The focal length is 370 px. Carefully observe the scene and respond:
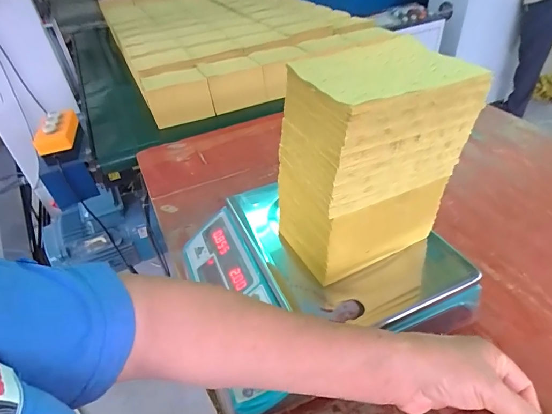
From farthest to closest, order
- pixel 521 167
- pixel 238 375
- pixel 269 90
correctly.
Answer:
1. pixel 269 90
2. pixel 521 167
3. pixel 238 375

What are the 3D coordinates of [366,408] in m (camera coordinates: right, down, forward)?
(0.103, 0.229, 0.417)

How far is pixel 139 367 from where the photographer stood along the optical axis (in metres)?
0.297

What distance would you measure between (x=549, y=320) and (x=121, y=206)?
1244 mm

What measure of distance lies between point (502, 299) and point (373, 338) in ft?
1.094

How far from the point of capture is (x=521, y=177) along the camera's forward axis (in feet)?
2.557

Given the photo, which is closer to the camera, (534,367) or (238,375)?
(238,375)

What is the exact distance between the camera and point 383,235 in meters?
0.424

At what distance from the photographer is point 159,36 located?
1221mm

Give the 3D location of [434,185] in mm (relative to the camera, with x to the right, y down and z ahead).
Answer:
(179, -24, 414)

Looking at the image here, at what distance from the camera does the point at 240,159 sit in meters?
0.861

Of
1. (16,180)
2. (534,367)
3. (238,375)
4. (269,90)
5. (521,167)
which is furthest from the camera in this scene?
(16,180)

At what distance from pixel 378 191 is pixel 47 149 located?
744 millimetres

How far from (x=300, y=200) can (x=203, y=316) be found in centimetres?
18.0

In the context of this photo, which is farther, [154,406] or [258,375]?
[154,406]

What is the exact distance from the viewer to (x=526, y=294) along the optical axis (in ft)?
1.736

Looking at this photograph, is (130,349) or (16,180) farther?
(16,180)

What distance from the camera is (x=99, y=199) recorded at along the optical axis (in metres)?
1.248

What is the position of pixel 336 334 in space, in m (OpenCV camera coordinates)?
(0.048, 0.101, 0.291)

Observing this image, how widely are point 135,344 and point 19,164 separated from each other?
1.379m

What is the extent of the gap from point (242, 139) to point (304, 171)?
0.551 metres

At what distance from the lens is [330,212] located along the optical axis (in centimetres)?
36.7

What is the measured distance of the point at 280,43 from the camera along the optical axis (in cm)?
116.3
